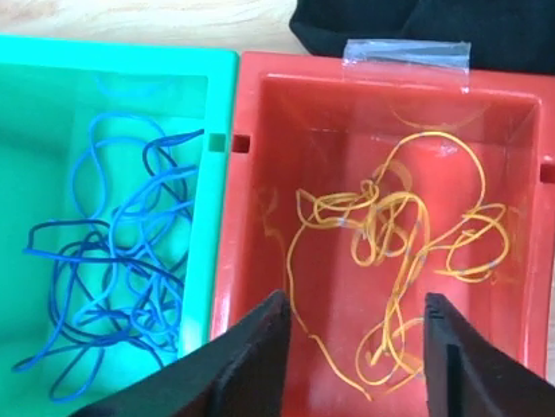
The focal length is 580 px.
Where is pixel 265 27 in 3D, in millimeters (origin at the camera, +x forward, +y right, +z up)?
(303, -5, 92)

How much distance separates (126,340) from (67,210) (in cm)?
7.2

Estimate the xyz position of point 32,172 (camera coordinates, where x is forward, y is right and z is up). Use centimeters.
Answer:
(29.2, -11.1, 1.6)

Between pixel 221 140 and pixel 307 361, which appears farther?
pixel 307 361

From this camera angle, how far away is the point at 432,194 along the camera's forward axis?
27.2 centimetres

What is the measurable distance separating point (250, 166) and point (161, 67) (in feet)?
0.166

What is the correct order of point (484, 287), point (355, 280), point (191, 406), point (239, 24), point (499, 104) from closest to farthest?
point (191, 406) → point (499, 104) → point (484, 287) → point (355, 280) → point (239, 24)

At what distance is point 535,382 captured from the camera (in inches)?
3.18

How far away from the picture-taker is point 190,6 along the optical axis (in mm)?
314

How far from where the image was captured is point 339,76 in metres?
0.209

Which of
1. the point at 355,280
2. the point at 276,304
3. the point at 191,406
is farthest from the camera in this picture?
the point at 355,280

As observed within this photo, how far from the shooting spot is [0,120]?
27.1 centimetres

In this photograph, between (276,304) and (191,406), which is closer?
(191,406)

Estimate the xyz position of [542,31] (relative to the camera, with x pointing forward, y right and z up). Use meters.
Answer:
(0.198, 0.096, 0.065)

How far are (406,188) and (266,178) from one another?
79 mm

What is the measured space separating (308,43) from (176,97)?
70mm

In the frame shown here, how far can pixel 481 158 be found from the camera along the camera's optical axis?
0.861ft

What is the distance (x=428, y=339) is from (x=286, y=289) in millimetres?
162

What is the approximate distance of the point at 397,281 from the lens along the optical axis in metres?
0.272

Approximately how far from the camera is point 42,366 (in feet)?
0.996

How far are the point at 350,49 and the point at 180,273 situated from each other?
0.472 feet

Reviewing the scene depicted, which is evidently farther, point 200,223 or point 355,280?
point 355,280

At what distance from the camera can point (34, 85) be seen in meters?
0.265
